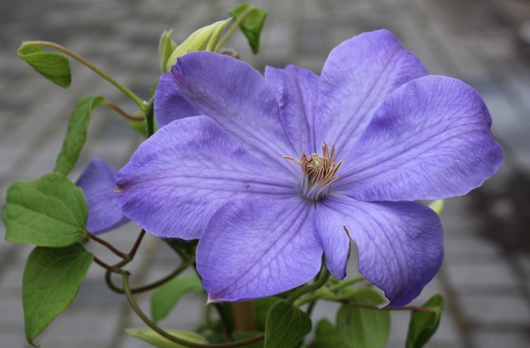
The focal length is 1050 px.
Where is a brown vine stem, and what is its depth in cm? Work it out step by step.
Location: (150, 284)
Edge pixels: (110, 288), (192, 262)
Size in pixels = sqrt((192 - 110)**2 + (288 - 262)**2) = 86 px
Actual size ~ 3.8 cm
Distance = focal length * actual size / size in pixels = 1050 * 3.8 / 86 = 46.4 cm
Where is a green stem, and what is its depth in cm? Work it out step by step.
Location: (92, 68)
Edge pixels: (26, 41), (145, 102)
Size in pixels = sqrt((145 - 26)**2 + (102 - 41)**2) = 134 px
Actual size ~ 5.2 cm
Distance = focal length * actual size / size in pixels = 1050 * 5.2 / 134 = 40.7 cm
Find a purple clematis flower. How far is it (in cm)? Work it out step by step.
Location: (308, 168)
Edge pixels: (117, 184), (499, 149)
Size in pixels = sqrt((499 - 117)**2 + (184 - 149)**2) = 384 px
Actual size ~ 13.5 cm
Distance = focal length * actual size / size in pixels = 1050 * 13.5 / 384 = 36.9 cm
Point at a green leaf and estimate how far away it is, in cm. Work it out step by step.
Location: (51, 284)
Edge pixels: (26, 337), (75, 244)
Size in pixels = sqrt((75 - 26)**2 + (337 - 244)**2) = 105 px
Actual size ~ 4.1 cm
Distance = focal length * actual size / size in pixels = 1050 * 4.1 / 105 = 41.0 cm
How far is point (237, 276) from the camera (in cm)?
34.6
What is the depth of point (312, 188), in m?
0.393
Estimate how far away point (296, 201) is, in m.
0.393
